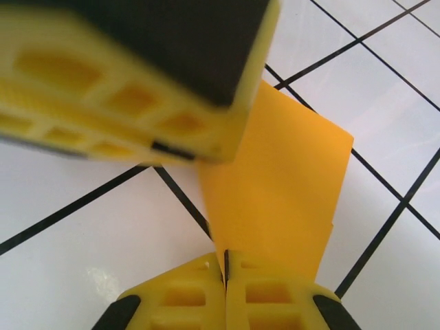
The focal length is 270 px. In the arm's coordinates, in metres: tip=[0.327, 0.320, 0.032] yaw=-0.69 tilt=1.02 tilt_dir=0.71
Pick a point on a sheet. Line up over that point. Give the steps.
Sheet: at (282, 199)
Where the gripper would land: (212, 277)
Gap right in the image: about 0.033 m
Gap up in the image: about 0.037 m
Image right, in the arm's axes = (cos(yaw), sin(yaw)) = (cos(-0.69), sin(-0.69)) = (0.771, -0.637)
Image up, in the arm's axes = (-sin(yaw), cos(yaw)) = (0.637, 0.771)
Move = gap right * image right + gap up * image up = 0.033 * (0.771, -0.637) + 0.037 * (0.637, 0.771) = (0.049, 0.008) m
New position = tip + move = (0.327, 0.320) + (0.049, 0.008) = (0.376, 0.328) m
Distance to move = sqrt(0.049^2 + 0.008^2) = 0.050 m
Lined up before the move (within 0.02 m)? 0.050 >= 0.02, so no
